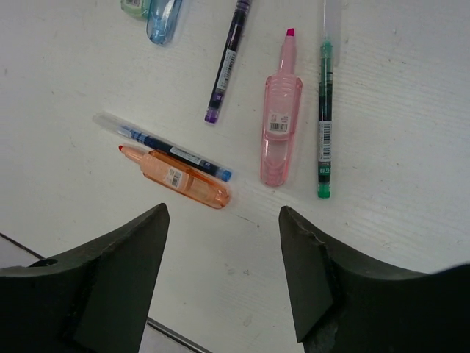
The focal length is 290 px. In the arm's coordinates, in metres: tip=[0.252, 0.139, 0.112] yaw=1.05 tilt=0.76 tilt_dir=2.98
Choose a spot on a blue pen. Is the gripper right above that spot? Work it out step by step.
Blue pen: pixel (111, 123)
Spot straight below the gripper: (263, 182)
Error right in the picture: about -0.153 m
Error up in the picture: about 0.047 m
Picture right, in the arm's axes = (cos(yaw), sin(yaw)) = (cos(1.05), sin(1.05)) = (0.498, 0.867)
Picture up, in the arm's axes = (-sin(yaw), cos(yaw)) = (-0.867, 0.498)
Move = error right * picture right + error up * picture up = -0.153 * (0.498, 0.867) + 0.047 * (-0.867, 0.498) = (-0.117, -0.109) m
Target = tip + move = (0.252, 0.139) + (-0.117, -0.109) = (0.135, 0.030) m
Distance to move = sqrt((-0.117)^2 + (-0.109)^2) = 0.160 m
Lined up (within 0.02 m)? 0.160 >= 0.02, so no
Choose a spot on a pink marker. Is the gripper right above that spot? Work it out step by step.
Pink marker: pixel (283, 93)
Spot straight below the gripper: (263, 182)
Error right in the picture: about 0.014 m
Error up in the picture: about 0.068 m
Picture right, in the arm's axes = (cos(yaw), sin(yaw)) = (cos(1.05), sin(1.05)) = (0.498, 0.867)
Picture up, in the arm's axes = (-sin(yaw), cos(yaw)) = (-0.867, 0.498)
Move = error right * picture right + error up * picture up = 0.014 * (0.498, 0.867) + 0.068 * (-0.867, 0.498) = (-0.052, 0.046) m
Target = tip + move = (0.252, 0.139) + (-0.052, 0.046) = (0.200, 0.185) m
Distance to move = sqrt((-0.052)^2 + 0.046^2) = 0.069 m
Lined up (within 0.02 m)? 0.069 >= 0.02, so no
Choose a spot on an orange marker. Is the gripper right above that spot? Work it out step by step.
Orange marker: pixel (158, 167)
Spot straight below the gripper: (263, 182)
Error right in the picture: about -0.095 m
Error up in the picture: about 0.008 m
Picture right, in the arm's axes = (cos(yaw), sin(yaw)) = (cos(1.05), sin(1.05)) = (0.498, 0.867)
Picture up, in the arm's axes = (-sin(yaw), cos(yaw)) = (-0.867, 0.498)
Move = error right * picture right + error up * picture up = -0.095 * (0.498, 0.867) + 0.008 * (-0.867, 0.498) = (-0.054, -0.078) m
Target = tip + move = (0.252, 0.139) + (-0.054, -0.078) = (0.198, 0.061) m
Distance to move = sqrt((-0.054)^2 + (-0.078)^2) = 0.095 m
Lined up (within 0.02 m)? 0.095 >= 0.02, so no
